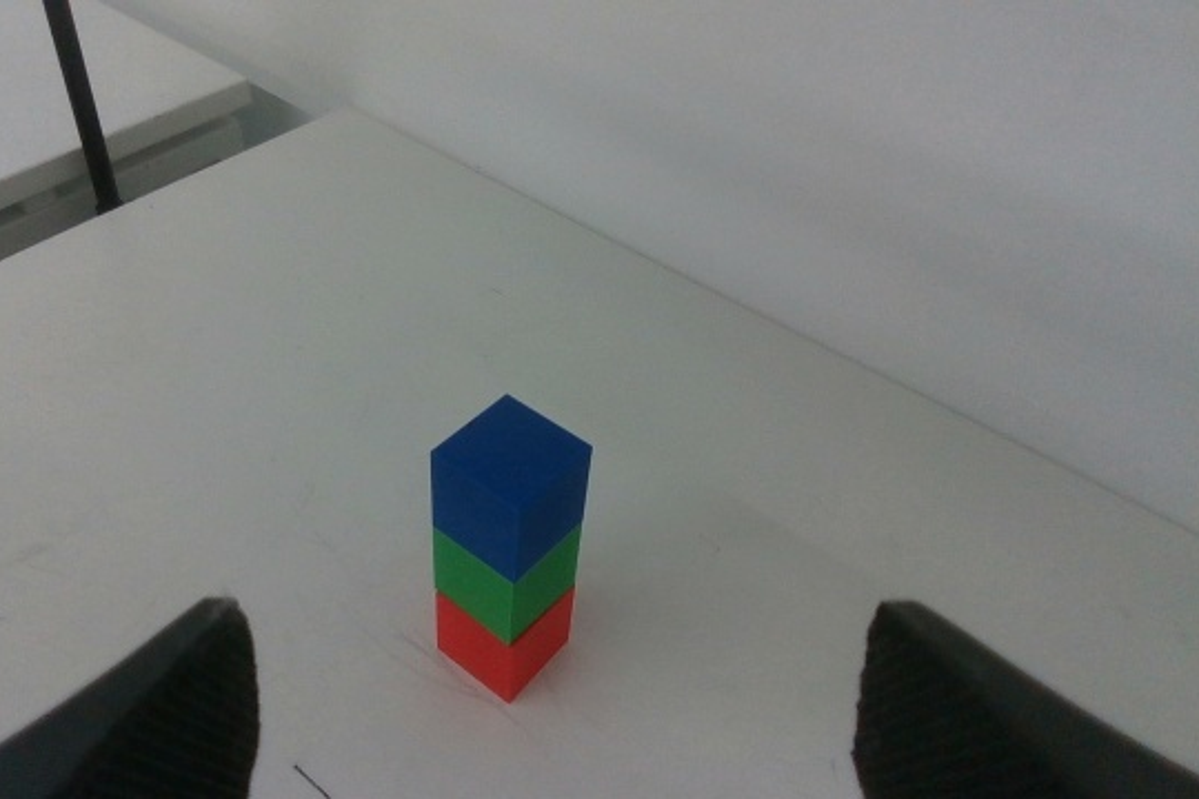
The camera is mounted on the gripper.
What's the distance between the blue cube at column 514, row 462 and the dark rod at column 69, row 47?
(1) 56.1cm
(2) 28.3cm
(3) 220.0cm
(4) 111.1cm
(1) 56.1cm
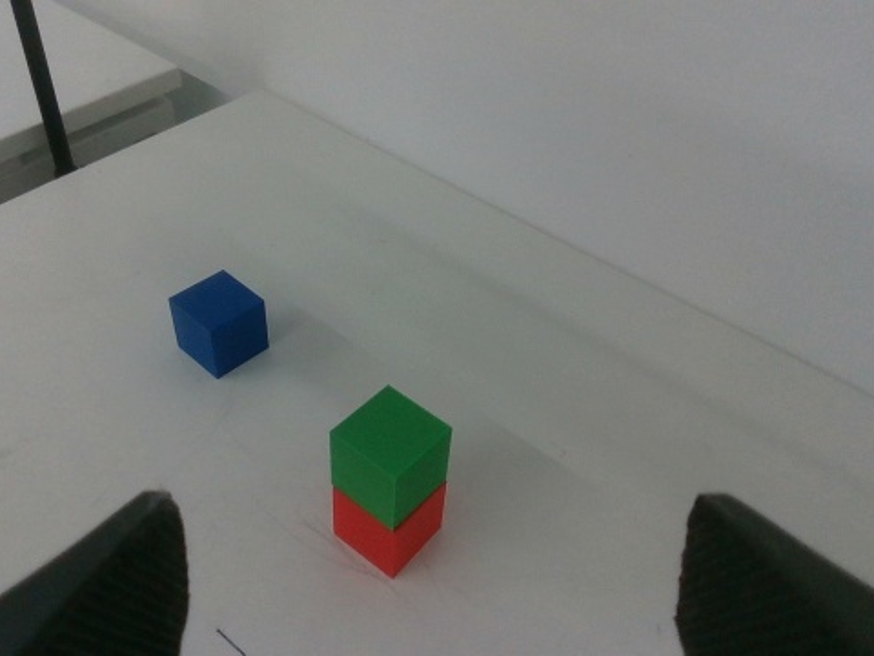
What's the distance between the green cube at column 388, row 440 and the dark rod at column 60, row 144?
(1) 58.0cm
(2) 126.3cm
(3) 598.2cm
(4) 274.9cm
(1) 58.0cm
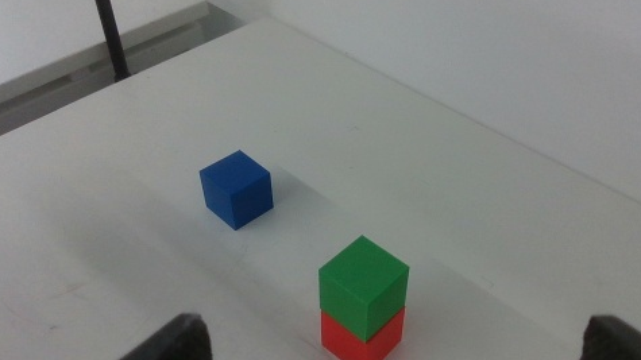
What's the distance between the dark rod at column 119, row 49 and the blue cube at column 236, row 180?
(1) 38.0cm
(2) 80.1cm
(1) 38.0cm
